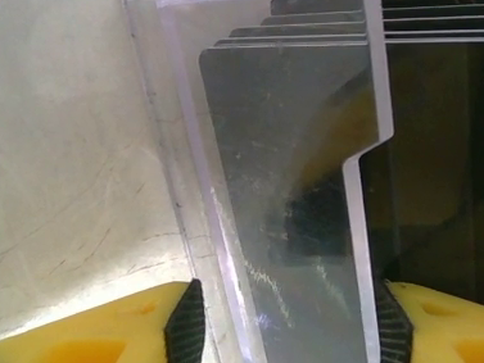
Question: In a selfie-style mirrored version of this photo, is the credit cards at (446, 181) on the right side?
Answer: No

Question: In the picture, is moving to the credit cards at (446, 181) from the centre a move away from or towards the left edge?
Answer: Away from

